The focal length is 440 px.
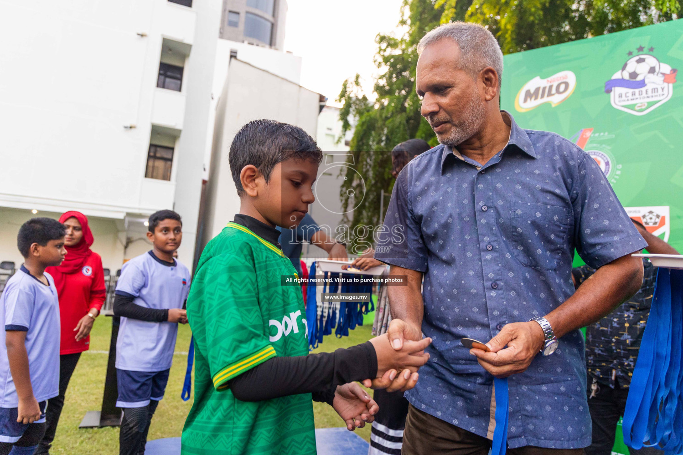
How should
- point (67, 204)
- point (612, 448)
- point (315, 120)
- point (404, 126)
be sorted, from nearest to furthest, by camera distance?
point (612, 448) → point (404, 126) → point (67, 204) → point (315, 120)

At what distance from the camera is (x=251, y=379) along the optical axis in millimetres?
1160

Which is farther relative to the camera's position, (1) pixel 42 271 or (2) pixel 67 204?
(2) pixel 67 204

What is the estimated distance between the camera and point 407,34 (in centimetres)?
958

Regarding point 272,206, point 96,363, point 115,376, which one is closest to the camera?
point 272,206

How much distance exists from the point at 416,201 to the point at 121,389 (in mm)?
2592

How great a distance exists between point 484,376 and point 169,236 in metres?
2.72

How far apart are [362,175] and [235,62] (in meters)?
11.1

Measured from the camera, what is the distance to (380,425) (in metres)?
2.48

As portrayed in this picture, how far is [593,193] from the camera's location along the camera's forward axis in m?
1.41

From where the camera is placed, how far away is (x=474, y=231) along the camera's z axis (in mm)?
1525

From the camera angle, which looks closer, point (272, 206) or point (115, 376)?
point (272, 206)

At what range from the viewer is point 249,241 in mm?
1350

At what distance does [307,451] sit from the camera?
139 centimetres

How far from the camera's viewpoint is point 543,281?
1436 mm

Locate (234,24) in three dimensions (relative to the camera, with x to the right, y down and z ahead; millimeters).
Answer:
(-10297, -19579, 42514)

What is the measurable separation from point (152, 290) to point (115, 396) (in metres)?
1.48

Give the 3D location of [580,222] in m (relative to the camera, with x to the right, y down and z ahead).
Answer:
(0.78, -0.02, 1.44)

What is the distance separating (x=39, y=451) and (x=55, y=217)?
438 inches

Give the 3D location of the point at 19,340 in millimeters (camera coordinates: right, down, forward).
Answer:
(-1762, 622, 2430)

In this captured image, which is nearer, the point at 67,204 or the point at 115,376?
the point at 115,376

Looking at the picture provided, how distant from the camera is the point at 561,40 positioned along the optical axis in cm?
588

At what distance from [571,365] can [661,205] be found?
2.27 m
